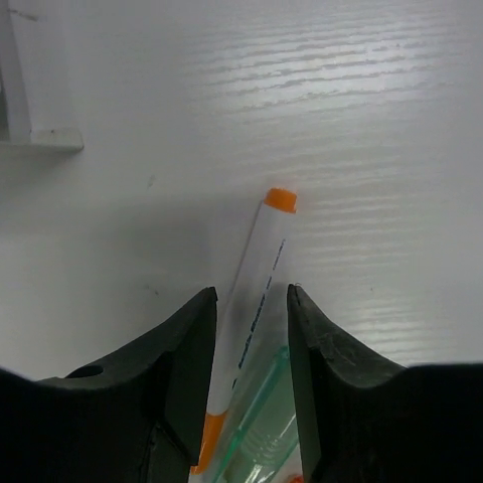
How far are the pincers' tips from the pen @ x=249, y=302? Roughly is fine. 1 centimetre.
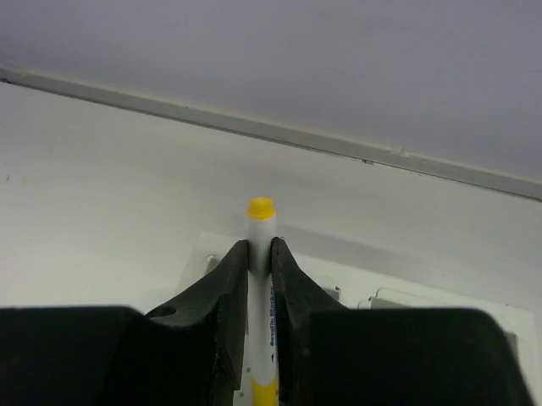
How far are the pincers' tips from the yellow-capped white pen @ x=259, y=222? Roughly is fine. 2 centimetres.
